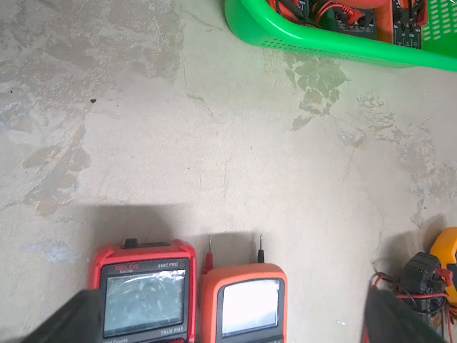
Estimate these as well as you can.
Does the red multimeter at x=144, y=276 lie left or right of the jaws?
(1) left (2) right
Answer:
1
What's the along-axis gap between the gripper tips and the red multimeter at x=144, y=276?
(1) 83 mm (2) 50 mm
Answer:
1
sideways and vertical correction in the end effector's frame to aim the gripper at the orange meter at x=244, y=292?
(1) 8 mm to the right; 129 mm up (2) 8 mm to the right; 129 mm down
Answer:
2
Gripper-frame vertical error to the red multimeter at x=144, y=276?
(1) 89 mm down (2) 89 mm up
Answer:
1
